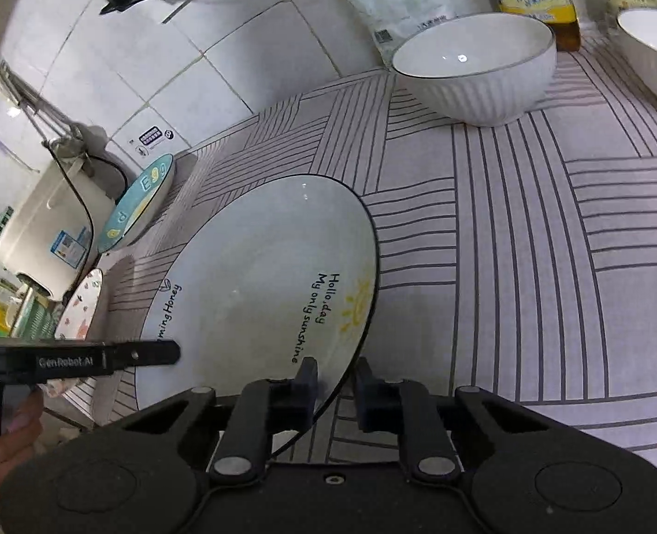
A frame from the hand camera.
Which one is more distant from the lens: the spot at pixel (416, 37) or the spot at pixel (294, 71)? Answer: the spot at pixel (294, 71)
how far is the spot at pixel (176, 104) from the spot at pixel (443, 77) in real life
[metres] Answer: 0.478 meters
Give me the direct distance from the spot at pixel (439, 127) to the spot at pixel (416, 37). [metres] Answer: 0.085 meters
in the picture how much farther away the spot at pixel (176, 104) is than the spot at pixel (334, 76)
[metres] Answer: 0.075 meters
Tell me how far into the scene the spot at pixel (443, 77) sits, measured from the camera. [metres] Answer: 0.196 meters
